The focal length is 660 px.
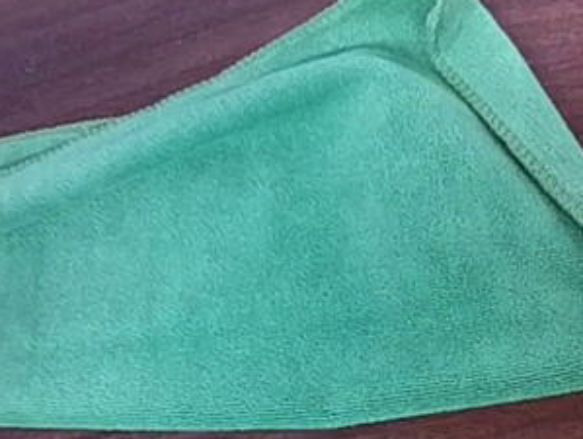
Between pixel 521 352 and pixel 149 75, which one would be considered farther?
pixel 149 75

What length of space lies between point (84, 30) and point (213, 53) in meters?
0.07

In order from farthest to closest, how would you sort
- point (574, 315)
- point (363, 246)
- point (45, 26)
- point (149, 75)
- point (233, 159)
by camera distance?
point (45, 26), point (149, 75), point (233, 159), point (363, 246), point (574, 315)

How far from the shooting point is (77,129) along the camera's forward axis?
0.924 feet

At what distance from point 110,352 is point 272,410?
0.222 feet

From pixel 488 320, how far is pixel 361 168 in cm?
7.0

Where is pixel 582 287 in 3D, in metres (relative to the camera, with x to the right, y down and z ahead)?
(0.094, 0.022, 0.200)

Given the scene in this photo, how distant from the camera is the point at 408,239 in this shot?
222mm

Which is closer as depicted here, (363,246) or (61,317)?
(363,246)

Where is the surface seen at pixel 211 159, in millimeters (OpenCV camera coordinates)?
(-31, -23, 253)

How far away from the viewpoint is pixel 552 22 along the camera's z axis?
0.802 ft

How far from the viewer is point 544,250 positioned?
0.680 feet

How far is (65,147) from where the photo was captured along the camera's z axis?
0.26 metres

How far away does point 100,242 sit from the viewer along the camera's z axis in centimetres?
26.0

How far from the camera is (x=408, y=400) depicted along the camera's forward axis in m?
0.21

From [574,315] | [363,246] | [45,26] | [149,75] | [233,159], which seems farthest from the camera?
[45,26]

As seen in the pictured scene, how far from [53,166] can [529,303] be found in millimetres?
190

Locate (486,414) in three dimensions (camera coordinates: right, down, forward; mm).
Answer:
(66, 65, 209)

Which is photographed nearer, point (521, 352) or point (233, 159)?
point (521, 352)

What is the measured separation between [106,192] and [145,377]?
0.08 m

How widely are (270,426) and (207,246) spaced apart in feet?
0.23

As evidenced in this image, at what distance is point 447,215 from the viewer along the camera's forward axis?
21.9cm

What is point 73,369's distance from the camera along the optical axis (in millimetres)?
242
